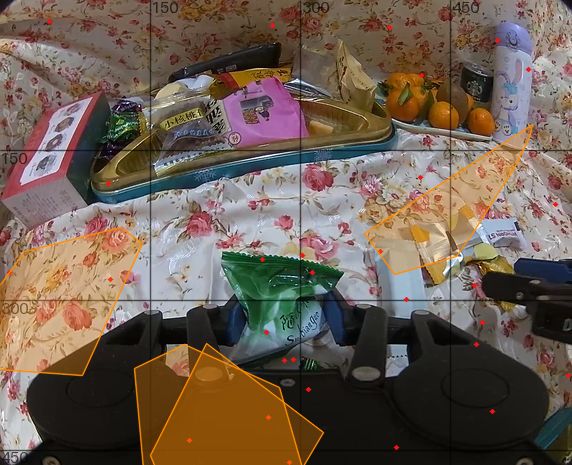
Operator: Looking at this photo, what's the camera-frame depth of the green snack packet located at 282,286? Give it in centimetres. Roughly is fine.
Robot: 13 centimeters.
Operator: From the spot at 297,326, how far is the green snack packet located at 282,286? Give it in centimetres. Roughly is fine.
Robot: 2 centimeters.
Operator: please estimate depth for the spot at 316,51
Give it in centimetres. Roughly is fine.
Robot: 30 centimeters.
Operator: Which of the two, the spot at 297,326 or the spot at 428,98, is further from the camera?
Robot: The spot at 428,98.
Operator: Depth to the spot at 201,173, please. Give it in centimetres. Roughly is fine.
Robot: 20 centimeters.
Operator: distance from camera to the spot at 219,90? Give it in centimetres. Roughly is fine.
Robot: 23 centimeters.
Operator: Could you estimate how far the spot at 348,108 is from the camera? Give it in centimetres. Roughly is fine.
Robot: 23 centimeters.
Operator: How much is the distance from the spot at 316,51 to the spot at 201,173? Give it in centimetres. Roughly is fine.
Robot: 25 centimeters.
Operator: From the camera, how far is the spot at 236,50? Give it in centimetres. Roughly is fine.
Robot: 29 centimeters.
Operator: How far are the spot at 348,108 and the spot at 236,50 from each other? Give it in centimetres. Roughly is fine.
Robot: 19 centimeters.
